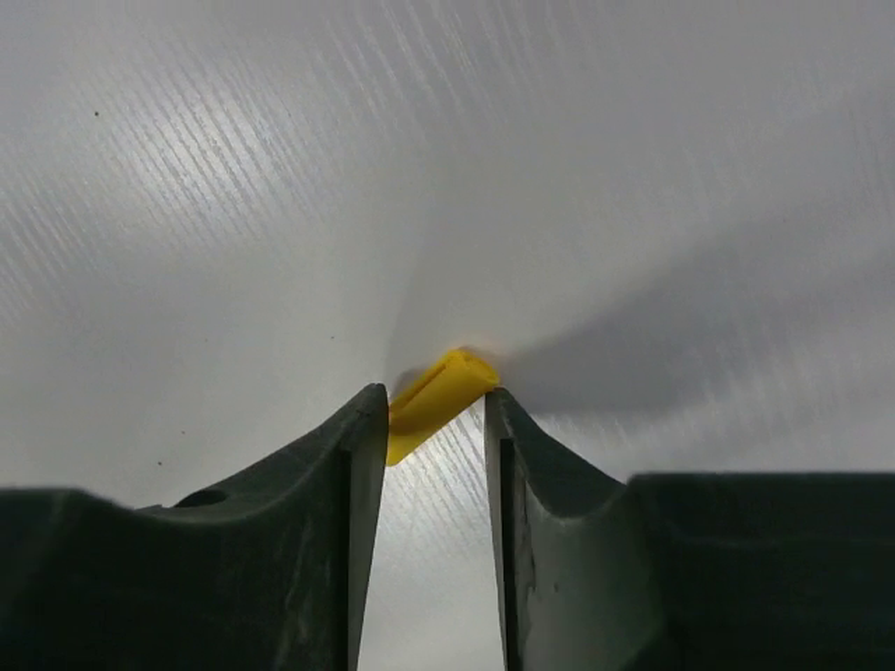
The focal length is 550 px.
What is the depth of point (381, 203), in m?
0.138
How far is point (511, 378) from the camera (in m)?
0.148
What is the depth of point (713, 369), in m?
0.138
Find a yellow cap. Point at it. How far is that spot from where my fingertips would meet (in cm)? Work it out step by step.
Where the fingertips would meet: pixel (446, 393), depth: about 14.9 cm
Yellow cap: pixel (462, 378), depth: about 14.5 cm
Ahead = object depth - fingertip depth = 14.5 - 14.9 = -0.4 cm
Right of the fingertips: about 0.4 cm
Down from the fingertips: about -0.5 cm
Total distance = sqrt(ahead^2 + right^2 + down^2) = sqrt((-0.4)^2 + 0.4^2 + (-0.5)^2) = 0.8 cm
